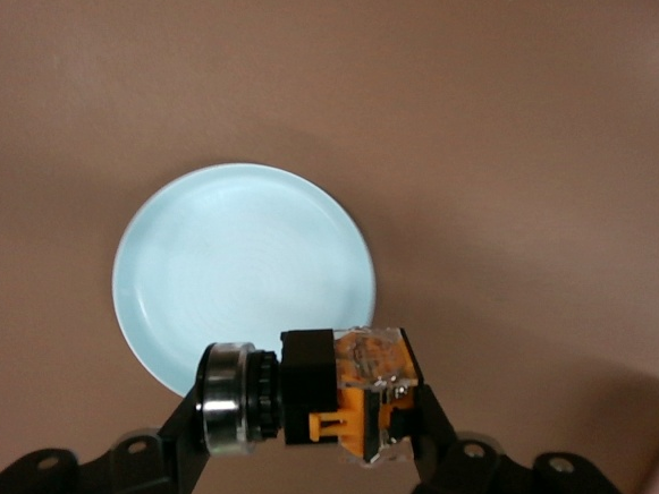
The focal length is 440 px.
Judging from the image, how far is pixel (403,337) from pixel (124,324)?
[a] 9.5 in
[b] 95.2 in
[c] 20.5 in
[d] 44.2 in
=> a
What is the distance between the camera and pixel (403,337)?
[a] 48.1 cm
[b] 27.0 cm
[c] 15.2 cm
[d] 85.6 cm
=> c
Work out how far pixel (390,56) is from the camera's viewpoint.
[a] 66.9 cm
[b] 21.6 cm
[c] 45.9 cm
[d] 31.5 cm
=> d
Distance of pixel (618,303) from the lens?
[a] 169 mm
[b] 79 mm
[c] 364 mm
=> c
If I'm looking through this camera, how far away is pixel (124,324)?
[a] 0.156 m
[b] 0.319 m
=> b
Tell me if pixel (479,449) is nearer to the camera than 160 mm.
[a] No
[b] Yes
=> b
